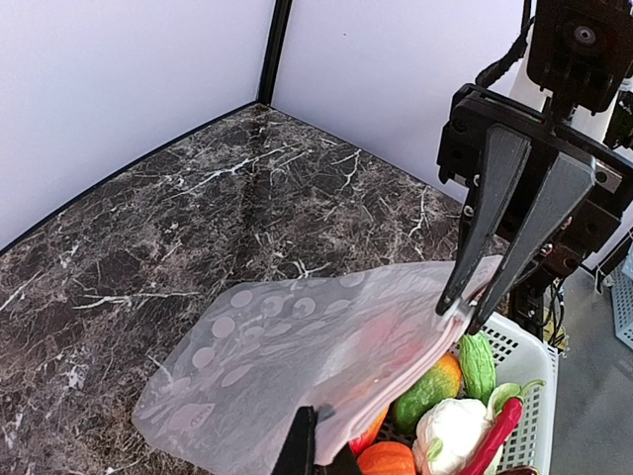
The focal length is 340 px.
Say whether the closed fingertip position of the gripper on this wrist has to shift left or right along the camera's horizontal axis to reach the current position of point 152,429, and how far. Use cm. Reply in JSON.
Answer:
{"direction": "left", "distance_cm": 16.4}

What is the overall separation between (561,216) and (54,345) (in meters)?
0.470

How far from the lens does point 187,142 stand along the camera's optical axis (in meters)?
0.641

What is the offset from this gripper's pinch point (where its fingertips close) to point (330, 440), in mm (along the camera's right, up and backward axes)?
(3, 6, 22)

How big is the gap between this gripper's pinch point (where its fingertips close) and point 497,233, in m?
0.133

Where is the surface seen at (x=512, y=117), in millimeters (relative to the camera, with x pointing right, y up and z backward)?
(92, 54, -126)

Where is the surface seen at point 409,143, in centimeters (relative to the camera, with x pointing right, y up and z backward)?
(24.4, 22.7, -76.8)

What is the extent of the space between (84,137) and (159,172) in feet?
0.500

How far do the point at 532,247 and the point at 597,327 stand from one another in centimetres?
72.8

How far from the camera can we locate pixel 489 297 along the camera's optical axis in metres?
0.105

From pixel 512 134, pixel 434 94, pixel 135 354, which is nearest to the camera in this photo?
pixel 512 134

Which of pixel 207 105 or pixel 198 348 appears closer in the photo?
pixel 198 348

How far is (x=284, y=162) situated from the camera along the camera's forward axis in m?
0.656

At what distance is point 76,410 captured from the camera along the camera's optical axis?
0.901ft

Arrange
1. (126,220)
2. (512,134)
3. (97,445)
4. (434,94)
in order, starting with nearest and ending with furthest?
(512,134), (97,445), (126,220), (434,94)

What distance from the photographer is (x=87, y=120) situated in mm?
444

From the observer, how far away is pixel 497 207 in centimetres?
11.4

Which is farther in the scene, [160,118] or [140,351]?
[160,118]

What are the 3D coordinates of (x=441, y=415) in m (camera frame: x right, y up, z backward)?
(0.130, -0.171, -0.282)

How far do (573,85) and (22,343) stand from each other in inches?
20.67

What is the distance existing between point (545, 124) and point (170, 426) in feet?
1.290

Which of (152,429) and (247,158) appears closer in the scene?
(152,429)

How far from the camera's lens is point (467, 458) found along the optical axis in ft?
0.828

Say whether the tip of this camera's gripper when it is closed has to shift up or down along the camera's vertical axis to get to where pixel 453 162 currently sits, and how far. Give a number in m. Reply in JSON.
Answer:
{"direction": "up", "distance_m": 0.094}

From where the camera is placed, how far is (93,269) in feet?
1.306

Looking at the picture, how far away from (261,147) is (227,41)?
25.8 cm

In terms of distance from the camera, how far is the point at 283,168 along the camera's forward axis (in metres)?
0.642
